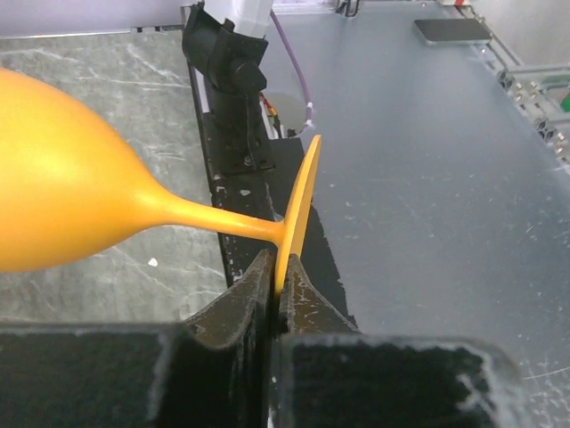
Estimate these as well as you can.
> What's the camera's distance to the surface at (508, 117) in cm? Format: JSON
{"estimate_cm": 59.8}
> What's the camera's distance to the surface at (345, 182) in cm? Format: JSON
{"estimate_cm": 49.1}
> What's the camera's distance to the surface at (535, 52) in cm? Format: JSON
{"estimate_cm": 129.3}
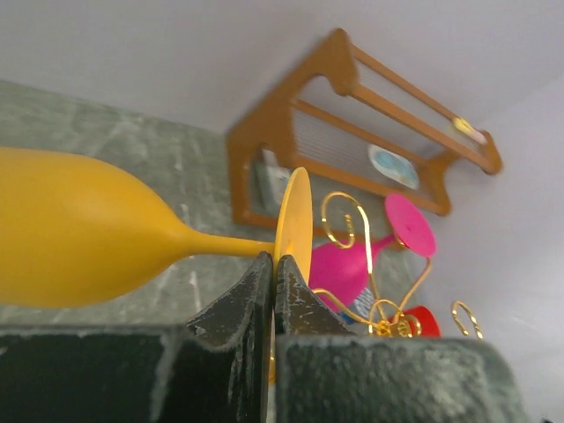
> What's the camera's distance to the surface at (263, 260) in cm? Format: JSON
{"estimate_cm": 12.8}
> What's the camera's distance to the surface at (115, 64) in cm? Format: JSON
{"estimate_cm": 53.7}
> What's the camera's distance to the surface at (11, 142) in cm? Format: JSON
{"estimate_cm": 49.1}
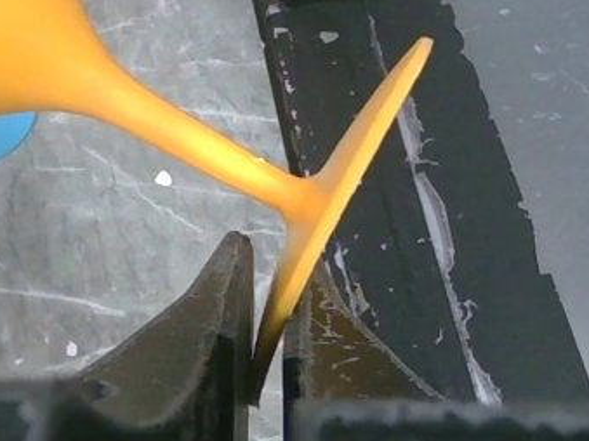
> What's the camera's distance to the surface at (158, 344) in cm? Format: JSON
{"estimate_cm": 9.6}
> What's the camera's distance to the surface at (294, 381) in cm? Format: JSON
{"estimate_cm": 8.6}
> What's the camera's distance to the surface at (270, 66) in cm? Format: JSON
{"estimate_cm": 46.1}
